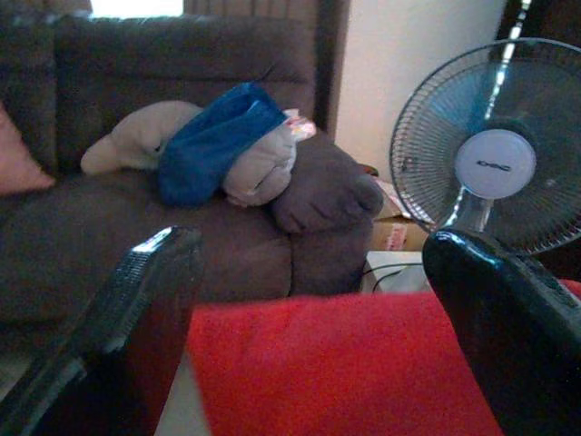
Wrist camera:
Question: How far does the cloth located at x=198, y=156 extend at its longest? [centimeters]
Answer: 38.3 centimeters.

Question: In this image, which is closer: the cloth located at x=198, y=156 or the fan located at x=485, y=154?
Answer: The fan.

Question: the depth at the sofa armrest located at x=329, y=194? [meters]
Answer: 0.869 meters.

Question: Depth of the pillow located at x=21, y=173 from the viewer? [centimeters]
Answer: 95.2 centimeters.

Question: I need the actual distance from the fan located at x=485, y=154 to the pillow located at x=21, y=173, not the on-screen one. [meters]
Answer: 1.082 meters.

